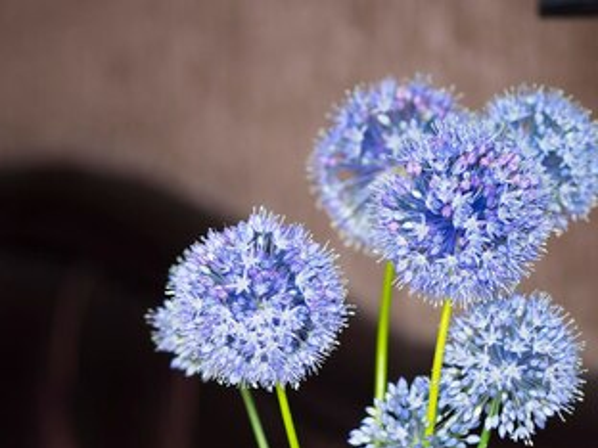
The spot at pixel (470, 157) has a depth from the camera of 932 millimeters.
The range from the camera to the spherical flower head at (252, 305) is 952 millimeters.
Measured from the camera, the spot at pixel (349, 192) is 1078 millimeters away.
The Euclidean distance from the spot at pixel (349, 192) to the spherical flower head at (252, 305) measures 143 millimeters.
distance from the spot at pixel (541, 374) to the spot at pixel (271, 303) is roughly 96 millimeters
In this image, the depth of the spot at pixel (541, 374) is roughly 965 millimeters.
